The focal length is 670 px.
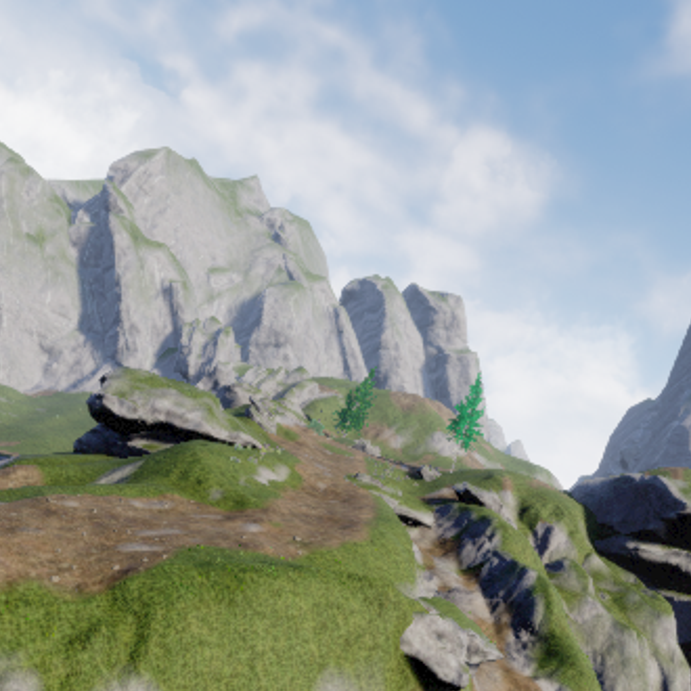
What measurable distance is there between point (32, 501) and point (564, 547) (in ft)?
143

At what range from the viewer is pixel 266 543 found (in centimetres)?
3015

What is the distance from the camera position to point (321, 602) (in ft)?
81.3

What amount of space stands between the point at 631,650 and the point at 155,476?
1381 inches

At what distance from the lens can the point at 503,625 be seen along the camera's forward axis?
122 feet

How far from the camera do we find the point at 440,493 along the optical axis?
200 feet

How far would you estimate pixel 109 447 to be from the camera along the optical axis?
52.9 meters

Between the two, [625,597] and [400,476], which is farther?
[400,476]

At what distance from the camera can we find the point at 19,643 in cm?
1974

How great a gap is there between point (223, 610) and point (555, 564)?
37.4 metres

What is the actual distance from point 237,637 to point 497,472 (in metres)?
47.5

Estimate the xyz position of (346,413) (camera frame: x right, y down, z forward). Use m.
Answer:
(0.24, 8.79, 78.17)

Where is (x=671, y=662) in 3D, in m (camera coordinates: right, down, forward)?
(24.10, 23.62, 45.34)

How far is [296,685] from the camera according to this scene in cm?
2225

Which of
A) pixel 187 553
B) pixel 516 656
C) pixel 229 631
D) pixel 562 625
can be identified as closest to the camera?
pixel 229 631

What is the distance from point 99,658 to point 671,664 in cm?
4240

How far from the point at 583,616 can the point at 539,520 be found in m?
12.4

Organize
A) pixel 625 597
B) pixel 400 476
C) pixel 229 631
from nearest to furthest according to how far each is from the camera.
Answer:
1. pixel 229 631
2. pixel 625 597
3. pixel 400 476

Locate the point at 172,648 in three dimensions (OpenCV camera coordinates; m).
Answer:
(-5.78, 10.28, 21.17)

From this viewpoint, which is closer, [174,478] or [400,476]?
[174,478]

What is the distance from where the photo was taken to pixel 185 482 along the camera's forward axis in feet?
128

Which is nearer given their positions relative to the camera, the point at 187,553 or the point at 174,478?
the point at 187,553

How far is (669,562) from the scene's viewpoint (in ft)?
184
